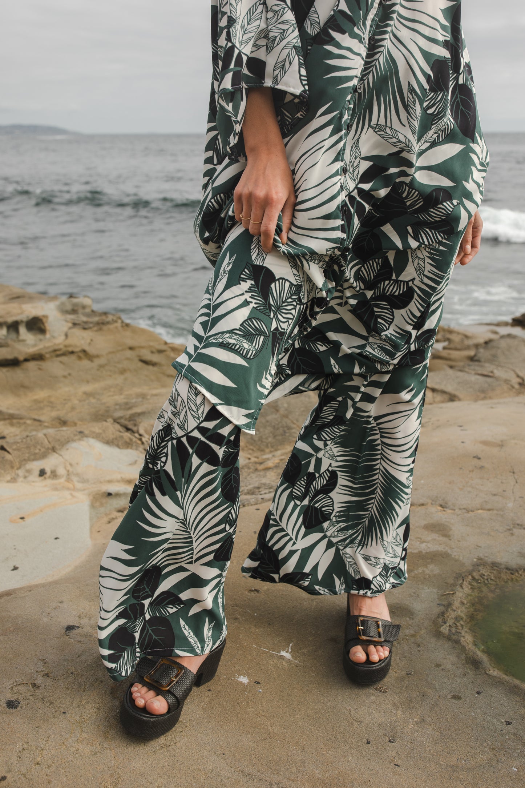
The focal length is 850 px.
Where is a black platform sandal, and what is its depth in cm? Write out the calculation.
Pixel: (165, 687)
Opposite edges: (124, 729), (225, 640)
Size in pixels = sqrt((225 - 124)^2 + (729 - 640)^2) = 135 px
Physical size ≈ 22.2 cm
Depth = focal length * physical size / size in pixels = 850 * 22.2 / 135 = 139.8 cm
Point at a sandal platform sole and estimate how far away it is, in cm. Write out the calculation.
Pixel: (167, 719)
Opposite edges: (126, 732), (225, 643)
Size in pixels = sqrt((225 - 126)^2 + (732 - 643)^2) = 133 px
Physical size ≈ 21.5 cm
Depth = focal length * physical size / size in pixels = 850 * 21.5 / 133 = 137.4 cm
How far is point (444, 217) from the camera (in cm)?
144.7
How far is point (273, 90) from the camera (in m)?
1.30
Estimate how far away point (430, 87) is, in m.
1.39
